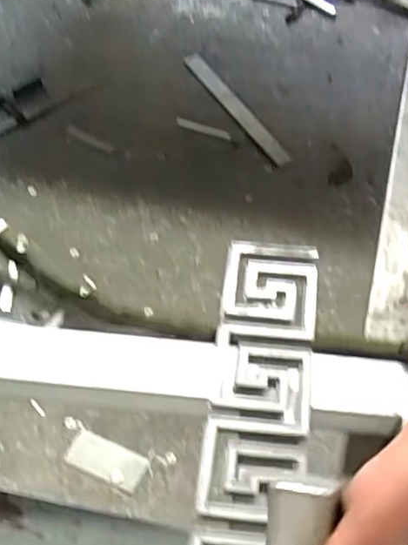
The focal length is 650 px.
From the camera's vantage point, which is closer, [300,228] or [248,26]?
[300,228]

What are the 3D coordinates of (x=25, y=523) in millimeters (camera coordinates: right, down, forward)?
(-230, 325, 836)

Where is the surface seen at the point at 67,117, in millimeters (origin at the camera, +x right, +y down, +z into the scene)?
(-369, -418, 1805)

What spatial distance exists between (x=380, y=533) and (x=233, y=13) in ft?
6.731

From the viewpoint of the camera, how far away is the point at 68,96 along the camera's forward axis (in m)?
1.853

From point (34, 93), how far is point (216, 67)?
20.57 inches

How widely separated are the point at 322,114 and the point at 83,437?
3.540 ft

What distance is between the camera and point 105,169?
5.595ft

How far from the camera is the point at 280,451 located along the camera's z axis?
718mm

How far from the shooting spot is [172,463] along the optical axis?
1246 mm

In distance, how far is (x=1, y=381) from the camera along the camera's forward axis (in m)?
0.806

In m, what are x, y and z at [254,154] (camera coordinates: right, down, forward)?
(0.135, -0.313, 1.733)

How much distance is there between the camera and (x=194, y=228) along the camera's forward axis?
1.530 metres

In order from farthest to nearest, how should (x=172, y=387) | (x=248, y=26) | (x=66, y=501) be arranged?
(x=248, y=26) > (x=66, y=501) > (x=172, y=387)

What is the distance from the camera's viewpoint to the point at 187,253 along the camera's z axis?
1.494m

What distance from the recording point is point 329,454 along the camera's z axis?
3.855ft

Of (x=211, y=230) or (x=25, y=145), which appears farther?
(x=25, y=145)

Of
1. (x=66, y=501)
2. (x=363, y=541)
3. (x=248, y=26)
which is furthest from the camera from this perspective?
(x=248, y=26)

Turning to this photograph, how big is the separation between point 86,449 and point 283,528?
0.965m

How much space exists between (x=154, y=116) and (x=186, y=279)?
1.788 ft

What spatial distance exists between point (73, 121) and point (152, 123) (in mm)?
218

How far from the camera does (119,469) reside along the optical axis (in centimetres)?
126.5

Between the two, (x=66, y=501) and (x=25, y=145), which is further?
(x=25, y=145)
